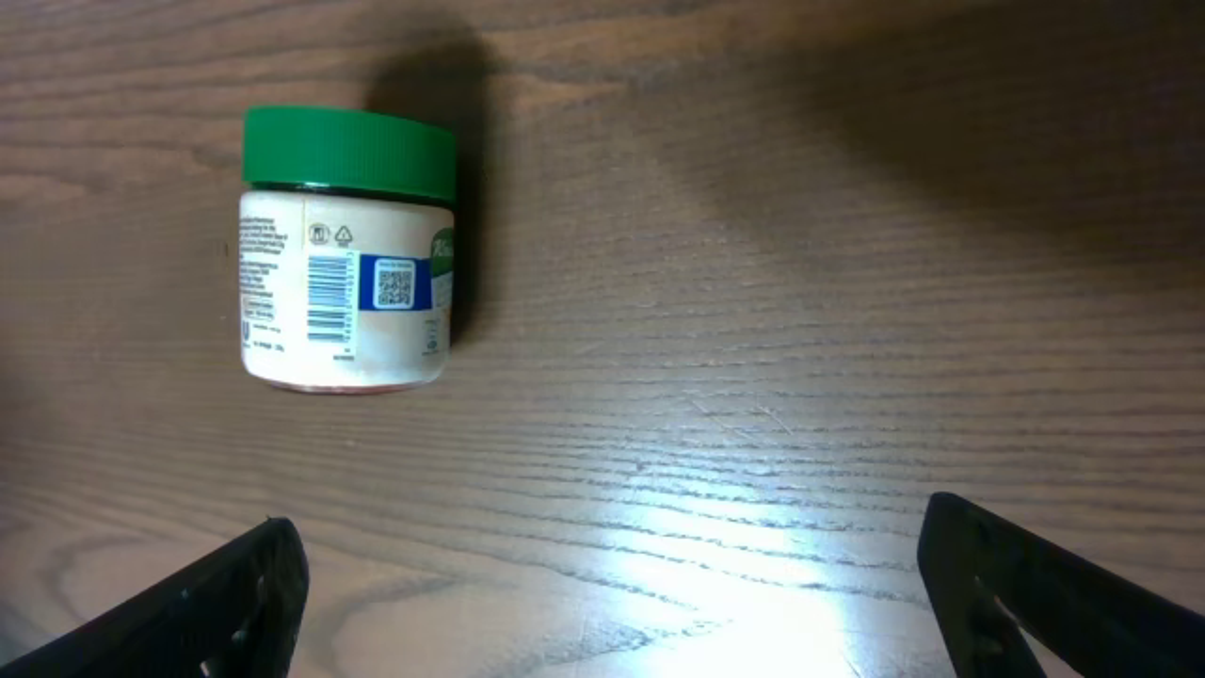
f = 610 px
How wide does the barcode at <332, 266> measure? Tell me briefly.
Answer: Close to 1.2 cm.
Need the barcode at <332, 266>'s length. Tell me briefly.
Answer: Around 2.5 cm, longest side.
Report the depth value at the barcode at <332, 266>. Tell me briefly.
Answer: Approximately 17.6 cm.
